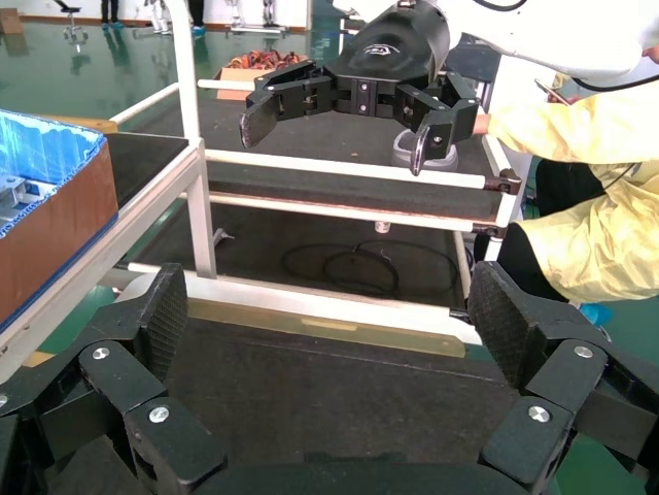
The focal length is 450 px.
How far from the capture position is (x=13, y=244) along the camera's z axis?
0.290 m

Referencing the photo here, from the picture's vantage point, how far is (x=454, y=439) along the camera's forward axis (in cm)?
51.9

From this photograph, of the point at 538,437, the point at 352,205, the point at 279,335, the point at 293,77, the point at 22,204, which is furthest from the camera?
the point at 352,205

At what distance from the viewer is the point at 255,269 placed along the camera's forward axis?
1.419m

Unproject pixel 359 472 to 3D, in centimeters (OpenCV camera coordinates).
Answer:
(0.5, 3.5, 6.9)

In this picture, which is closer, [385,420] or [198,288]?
[385,420]

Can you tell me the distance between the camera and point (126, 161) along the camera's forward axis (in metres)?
0.614

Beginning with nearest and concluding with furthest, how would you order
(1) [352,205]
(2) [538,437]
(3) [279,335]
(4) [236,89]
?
(2) [538,437]
(3) [279,335]
(1) [352,205]
(4) [236,89]

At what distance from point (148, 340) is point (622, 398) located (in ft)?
0.371

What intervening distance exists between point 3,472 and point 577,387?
4.24 inches

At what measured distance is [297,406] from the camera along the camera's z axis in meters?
0.537

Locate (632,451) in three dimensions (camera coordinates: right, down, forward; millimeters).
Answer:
(66, 45, 101)

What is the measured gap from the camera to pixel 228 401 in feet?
1.745

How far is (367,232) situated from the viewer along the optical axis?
1653 mm

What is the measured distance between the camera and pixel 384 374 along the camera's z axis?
59.2cm

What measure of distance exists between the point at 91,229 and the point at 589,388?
0.422 metres

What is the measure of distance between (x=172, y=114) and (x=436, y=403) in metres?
1.243

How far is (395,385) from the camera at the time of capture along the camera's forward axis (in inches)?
22.76

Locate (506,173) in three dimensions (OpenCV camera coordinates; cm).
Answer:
(39.8, -16.7, 104.4)

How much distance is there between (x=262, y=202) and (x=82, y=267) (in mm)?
708

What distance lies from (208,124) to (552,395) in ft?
4.478

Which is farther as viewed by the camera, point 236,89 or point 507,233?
point 236,89

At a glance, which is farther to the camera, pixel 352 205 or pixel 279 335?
pixel 352 205
